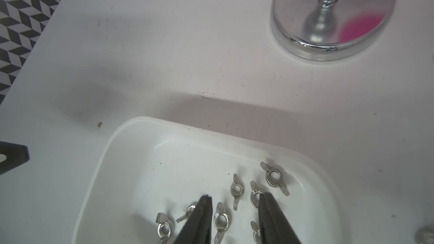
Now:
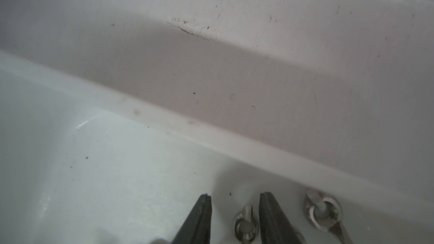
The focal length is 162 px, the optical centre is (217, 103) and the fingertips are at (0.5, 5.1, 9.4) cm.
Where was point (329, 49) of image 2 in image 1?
[272, 95]
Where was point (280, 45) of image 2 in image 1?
[248, 97]
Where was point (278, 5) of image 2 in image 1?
[245, 79]
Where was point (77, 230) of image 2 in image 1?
[155, 200]
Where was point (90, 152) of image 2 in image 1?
[162, 160]
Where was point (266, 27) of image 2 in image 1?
[241, 89]
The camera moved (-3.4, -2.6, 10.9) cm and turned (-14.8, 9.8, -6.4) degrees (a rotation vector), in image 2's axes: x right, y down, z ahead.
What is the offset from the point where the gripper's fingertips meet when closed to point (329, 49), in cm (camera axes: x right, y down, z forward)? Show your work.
Match in image 1: (272, 95)
Lens distortion: small
Without the rotation = (272, 95) rotated by (14.8, -9.8, 6.4) degrees = (247, 58)
Disparity in x = 247 - 329 = -82 px
Pixels from centre = 247 - 217 = 30 px
Depth = (focal length × move right - pixels from centre × move ahead) / disparity = (162 × (-3.4) - 30 × 10.9) / (-82) = (-550.8 - 327) / (-82) = -877.8 / (-82) = 10.7 cm
Right of the camera ≈ 7.4 cm
Down from the camera ≈ -3.4 cm
Offset = (right, down, depth) - fingertips = (7.4, -3.4, 10.7) - (0.5, 5.1, 9.4) = (6.9, -8.5, 1.3) cm
Is that point where the fingertips would close? no
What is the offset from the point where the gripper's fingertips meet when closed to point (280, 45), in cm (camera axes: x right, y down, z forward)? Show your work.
Match in image 1: (248, 97)
Lens distortion: small
Without the rotation = (248, 97) rotated by (14.8, -9.8, 6.4) degrees = (223, 56)
Disparity in x = 223 - 280 = -57 px
Pixels from centre = 223 - 217 = 6 px
Depth = (focal length × move right - pixels from centre × move ahead) / disparity = (162 × (-3.4) - 6 × 10.9) / (-57) = (-550.8 - 65.4) / (-57) = -616.2 / (-57) = 10.8 cm
Right of the camera ≈ 4.2 cm
Down from the camera ≈ -3.6 cm
Offset = (right, down, depth) - fingertips = (4.2, -3.6, 10.8) - (0.5, 5.1, 9.4) = (3.7, -8.7, 1.4) cm
Is that point where the fingertips would close? no
